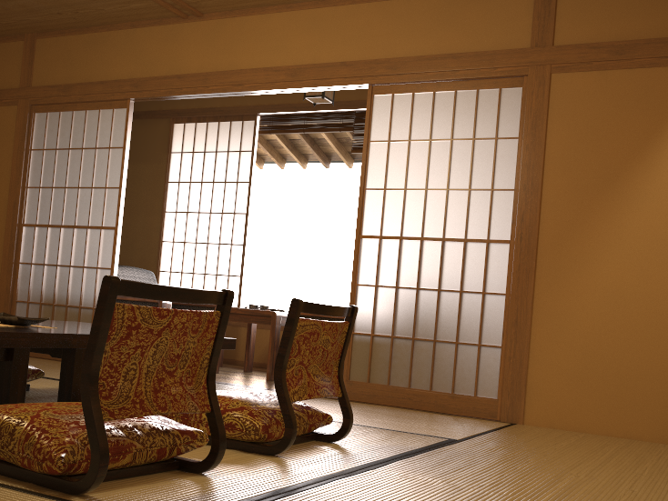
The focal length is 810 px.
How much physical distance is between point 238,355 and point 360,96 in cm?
250

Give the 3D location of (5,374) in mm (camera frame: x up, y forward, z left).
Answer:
(-419, 2711, 1109)

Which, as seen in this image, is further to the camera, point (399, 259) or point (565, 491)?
point (399, 259)

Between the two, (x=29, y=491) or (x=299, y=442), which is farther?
(x=299, y=442)

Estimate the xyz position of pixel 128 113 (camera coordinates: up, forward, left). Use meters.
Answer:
(0.99, 5.89, 1.48)

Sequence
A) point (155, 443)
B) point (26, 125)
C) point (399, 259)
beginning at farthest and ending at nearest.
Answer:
point (26, 125) → point (399, 259) → point (155, 443)

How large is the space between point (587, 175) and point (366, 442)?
204 centimetres

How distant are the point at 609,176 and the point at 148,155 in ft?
16.1

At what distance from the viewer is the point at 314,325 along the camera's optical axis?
286 centimetres

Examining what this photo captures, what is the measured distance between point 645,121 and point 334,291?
9665mm

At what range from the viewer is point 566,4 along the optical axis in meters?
4.51

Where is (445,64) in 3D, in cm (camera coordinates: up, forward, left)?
(109, 478, -65)

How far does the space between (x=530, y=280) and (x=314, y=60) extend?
6.53ft

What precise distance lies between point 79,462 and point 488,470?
145cm

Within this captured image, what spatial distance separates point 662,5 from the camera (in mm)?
4280

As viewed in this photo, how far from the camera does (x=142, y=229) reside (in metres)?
7.87

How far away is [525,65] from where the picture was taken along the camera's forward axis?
4.56 m

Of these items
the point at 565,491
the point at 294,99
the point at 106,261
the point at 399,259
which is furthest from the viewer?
the point at 106,261

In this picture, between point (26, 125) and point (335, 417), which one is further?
point (26, 125)

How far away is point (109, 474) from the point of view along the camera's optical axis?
2.13 metres

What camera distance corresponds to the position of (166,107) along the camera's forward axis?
25.9ft

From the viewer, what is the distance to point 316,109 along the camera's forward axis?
7108mm

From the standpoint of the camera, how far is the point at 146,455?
222 cm
